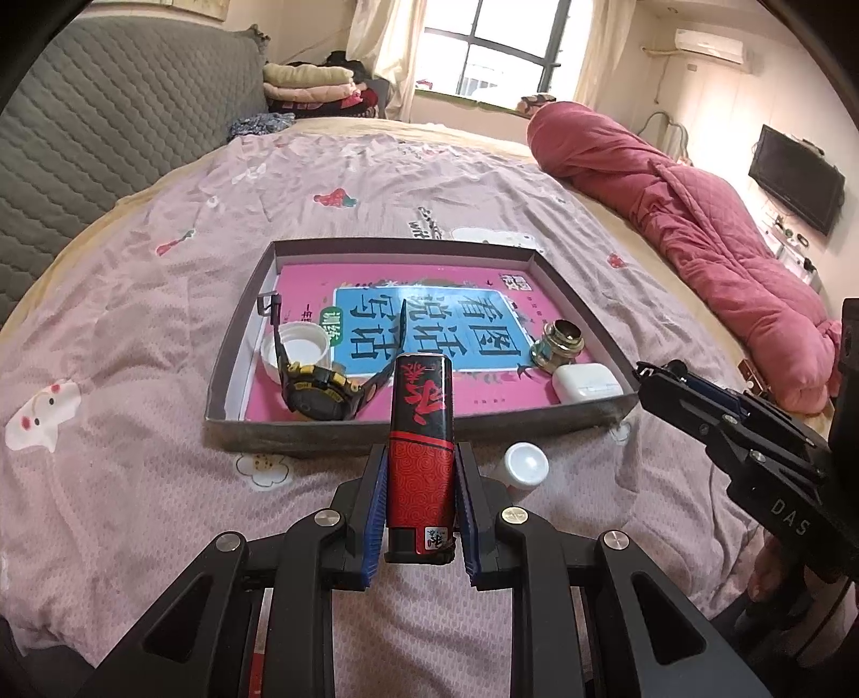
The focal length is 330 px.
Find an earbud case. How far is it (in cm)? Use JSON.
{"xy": [584, 381], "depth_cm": 22.6}
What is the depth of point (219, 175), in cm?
48.4
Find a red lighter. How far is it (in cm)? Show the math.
Position in the image: (422, 445)
Edge pixels: (387, 458), (454, 458)
Apparent size = 454 - 387 = 67 px
Actual size: about 2.3 cm
Distance = focal length * actual size / apparent size = 330 * 2.3 / 67 = 11.3 cm
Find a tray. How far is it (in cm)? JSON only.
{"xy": [301, 429], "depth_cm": 16.4}
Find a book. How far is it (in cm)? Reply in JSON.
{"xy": [419, 321], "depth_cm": 27.9}
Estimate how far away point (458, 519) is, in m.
0.095
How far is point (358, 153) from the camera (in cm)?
64.9
